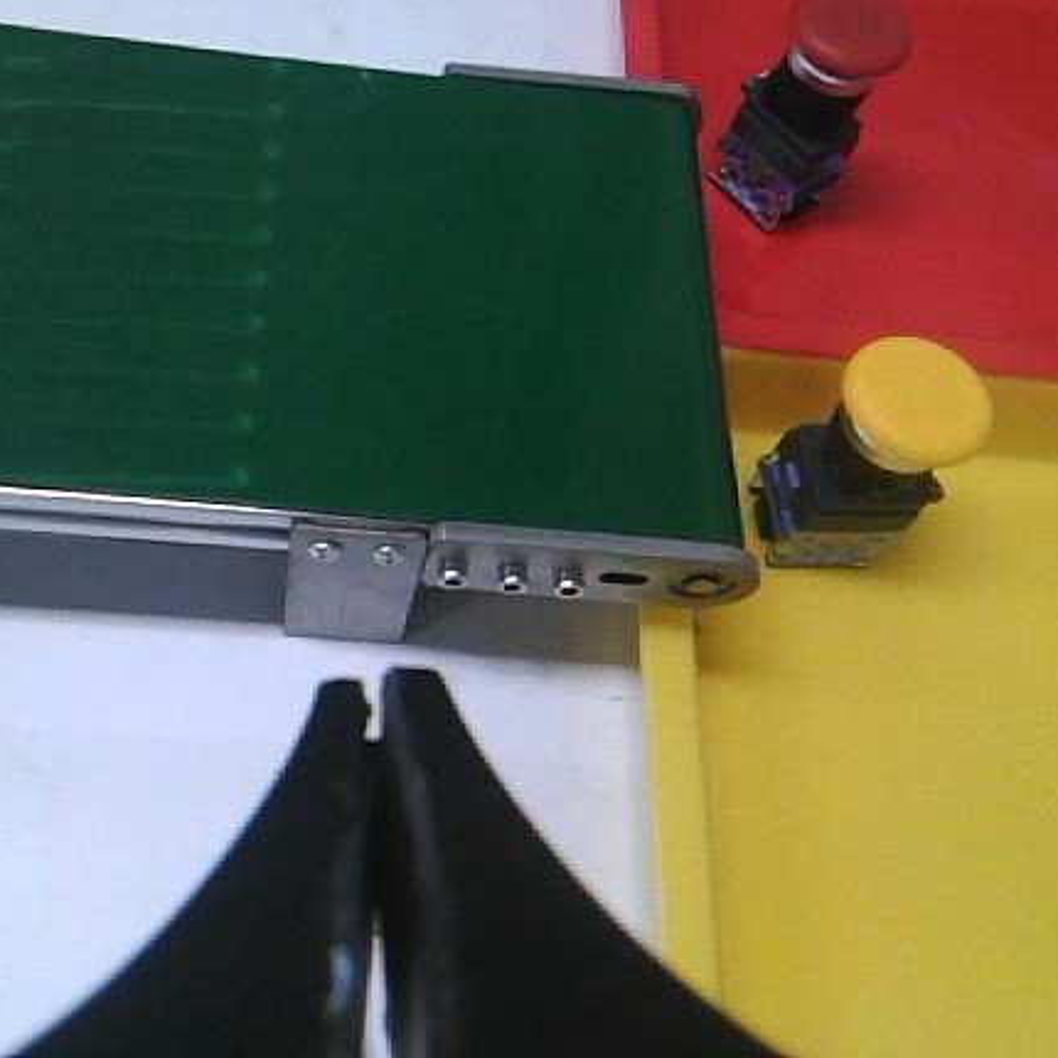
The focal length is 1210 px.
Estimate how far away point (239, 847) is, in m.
0.083
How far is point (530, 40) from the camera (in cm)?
47.4
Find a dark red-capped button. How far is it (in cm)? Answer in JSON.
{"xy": [855, 35], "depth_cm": 37.2}
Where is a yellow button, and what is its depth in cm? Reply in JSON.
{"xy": [918, 404], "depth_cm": 30.5}
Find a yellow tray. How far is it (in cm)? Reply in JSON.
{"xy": [931, 872], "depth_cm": 32.2}
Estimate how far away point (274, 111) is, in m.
0.344
